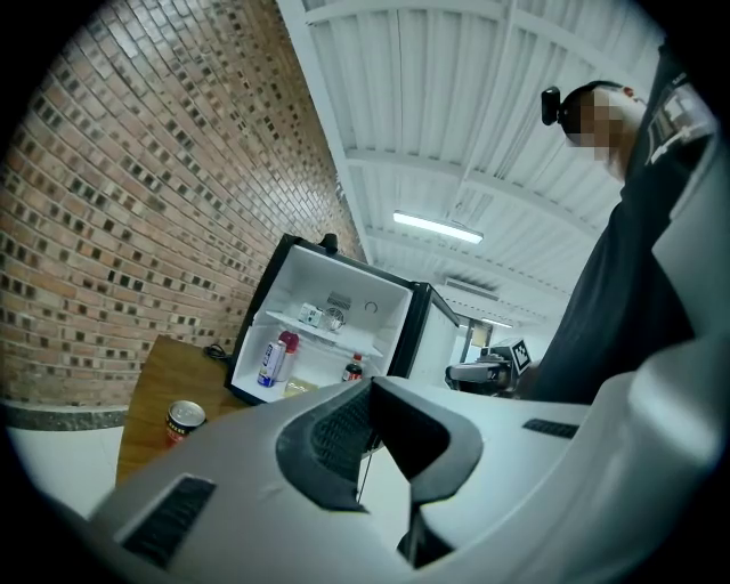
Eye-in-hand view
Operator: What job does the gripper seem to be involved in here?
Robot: It seems to be moving drinks or other items into or out of a small open fridge.
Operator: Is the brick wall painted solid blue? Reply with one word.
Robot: No
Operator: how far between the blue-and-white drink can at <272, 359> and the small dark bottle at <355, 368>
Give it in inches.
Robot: 11.0 inches
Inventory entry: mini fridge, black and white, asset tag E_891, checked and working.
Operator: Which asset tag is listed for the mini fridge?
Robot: The mini fridge's asset tag is E_891.
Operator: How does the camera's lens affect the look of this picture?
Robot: The wide fisheye lens bends straight lines and leaves the corners dark.
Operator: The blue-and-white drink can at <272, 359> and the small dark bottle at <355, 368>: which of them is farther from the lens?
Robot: the small dark bottle
